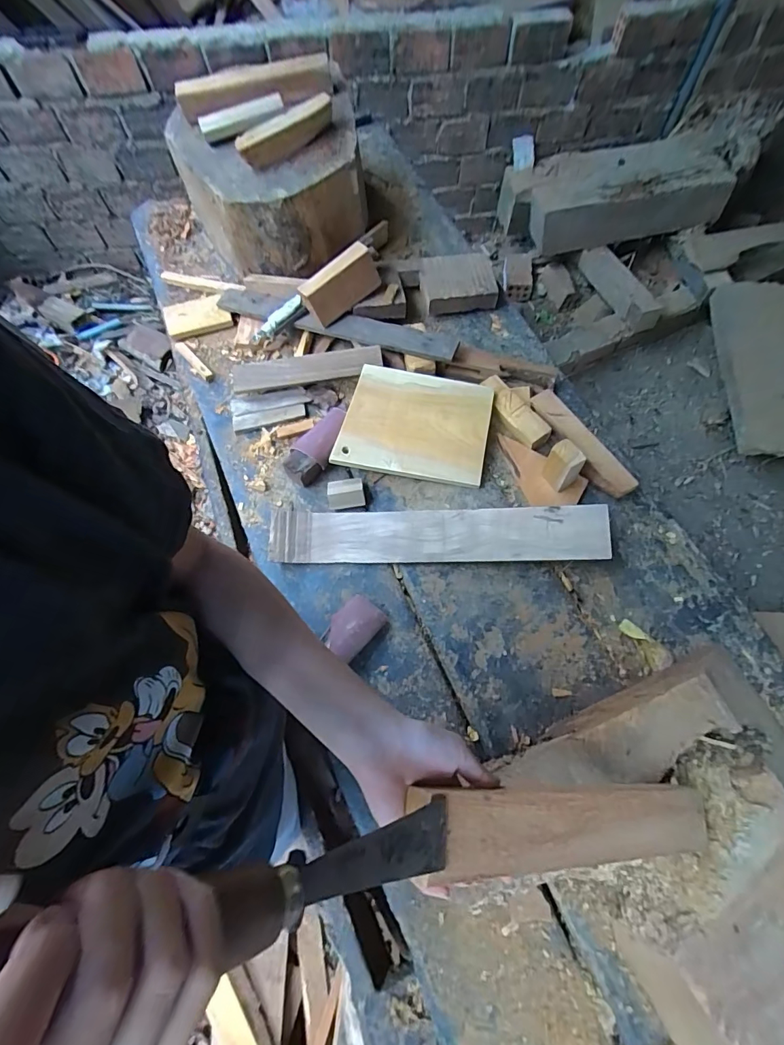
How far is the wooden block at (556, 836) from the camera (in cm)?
35.7
